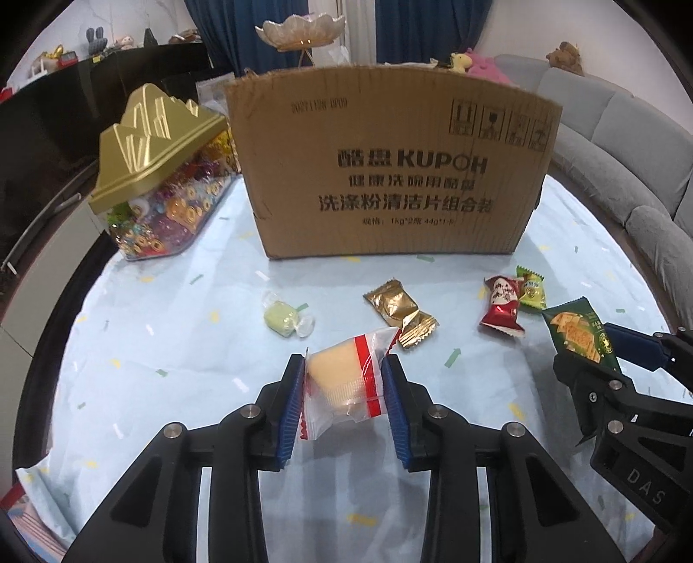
Q1. What's the range from the camera to the surface at [475, 250]?
A1. 215 mm

Q2. Depth to the surface at [445, 260], please.
A2. 217 mm

Q3. how far away is the surface at [445, 260] from the surface at [284, 304]
A3. 138 mm

